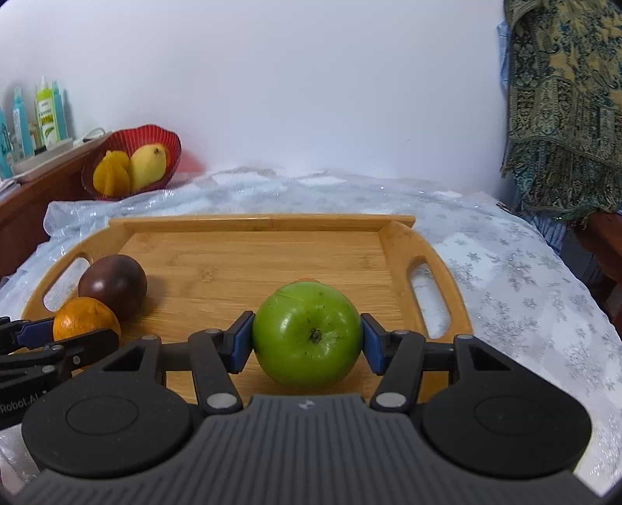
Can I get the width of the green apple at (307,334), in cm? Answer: 4.7 centimetres
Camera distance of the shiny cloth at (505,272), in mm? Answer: 269 millimetres
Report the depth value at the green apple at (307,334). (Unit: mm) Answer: 111 millimetres
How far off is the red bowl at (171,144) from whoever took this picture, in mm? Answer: 519 millimetres
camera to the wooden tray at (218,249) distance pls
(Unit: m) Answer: 0.292 metres
